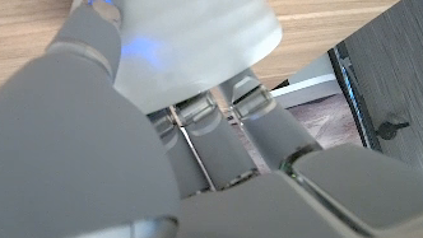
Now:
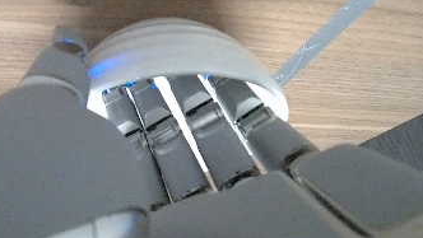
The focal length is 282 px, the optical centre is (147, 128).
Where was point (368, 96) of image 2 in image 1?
out of view
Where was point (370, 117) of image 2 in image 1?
out of view
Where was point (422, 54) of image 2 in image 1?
out of view
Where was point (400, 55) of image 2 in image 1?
out of view
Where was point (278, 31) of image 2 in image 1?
out of view
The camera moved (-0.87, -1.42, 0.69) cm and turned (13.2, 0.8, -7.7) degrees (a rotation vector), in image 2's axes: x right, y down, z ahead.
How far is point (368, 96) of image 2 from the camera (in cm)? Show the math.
Match in image 1: out of view, so can't triangulate
Depth ≈ 27.9 cm
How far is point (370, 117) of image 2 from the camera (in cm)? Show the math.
Match in image 1: out of view, so can't triangulate
Depth ≈ 32.2 cm
